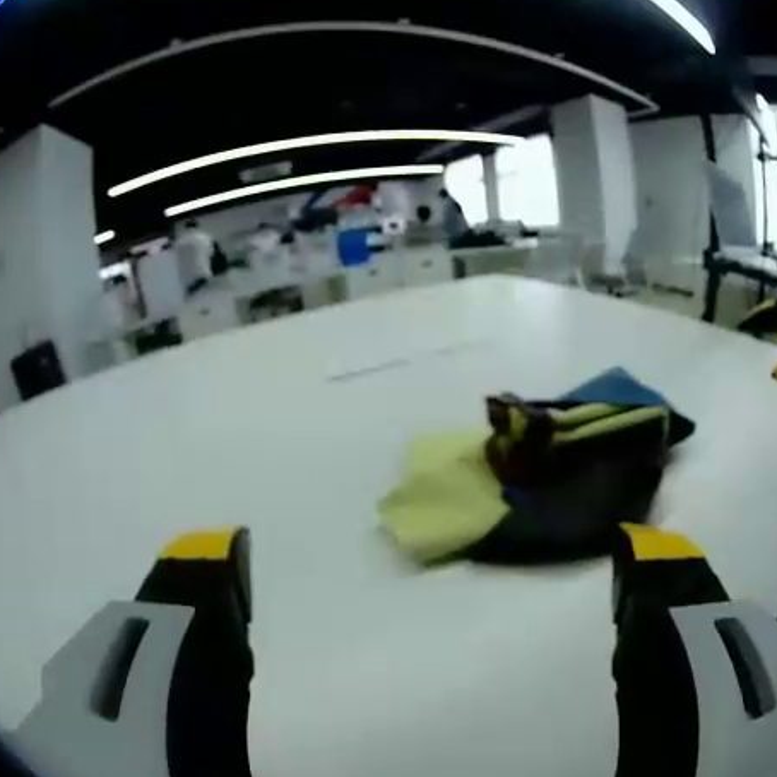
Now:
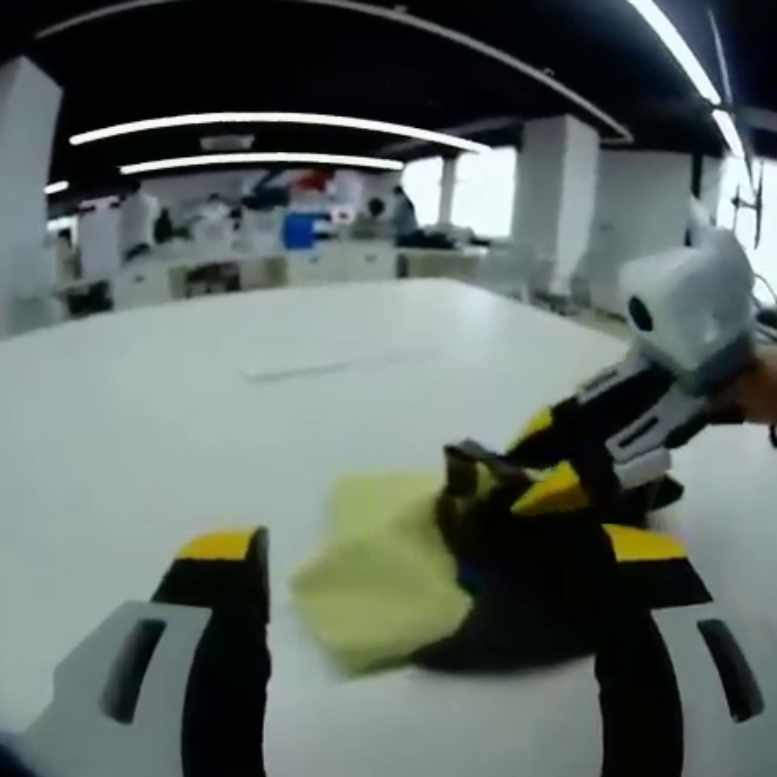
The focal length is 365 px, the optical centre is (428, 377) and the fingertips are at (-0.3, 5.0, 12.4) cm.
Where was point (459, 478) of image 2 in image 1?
[499, 421]
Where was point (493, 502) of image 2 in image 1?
[527, 438]
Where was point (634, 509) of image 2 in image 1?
[651, 438]
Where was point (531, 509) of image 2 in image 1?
[559, 440]
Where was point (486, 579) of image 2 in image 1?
[525, 492]
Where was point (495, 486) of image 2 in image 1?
[525, 424]
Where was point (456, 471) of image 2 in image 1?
[495, 416]
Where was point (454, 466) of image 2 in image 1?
[494, 412]
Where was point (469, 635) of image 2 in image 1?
[513, 533]
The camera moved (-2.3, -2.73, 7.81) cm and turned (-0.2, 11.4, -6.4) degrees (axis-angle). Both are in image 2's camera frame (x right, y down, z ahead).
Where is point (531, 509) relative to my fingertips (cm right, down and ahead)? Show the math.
In image 1: (559, 440)
Lens distortion: too large to triangulate
Estimated depth ≈ 19.5 cm
Right of the camera ≈ 6.0 cm
Down from the camera ≈ 7.6 cm
From the fingertips = (right, down, depth) − fingertips = (6.0, 7.6, 19.5) − (-0.3, 5.0, 12.4) = (6.3, 2.6, 7.1) cm
Is that point where the fingertips would close? no
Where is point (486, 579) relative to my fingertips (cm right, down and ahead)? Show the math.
In image 1: (525, 492)
Lens distortion: too large to triangulate
Estimated depth ≈ 18.7 cm
Right of the camera ≈ 3.4 cm
Down from the camera ≈ 11.7 cm
From the fingertips = (right, down, depth) − fingertips = (3.4, 11.7, 18.7) − (-0.3, 5.0, 12.4) = (3.7, 6.7, 6.3) cm
Is that point where the fingertips would close? no
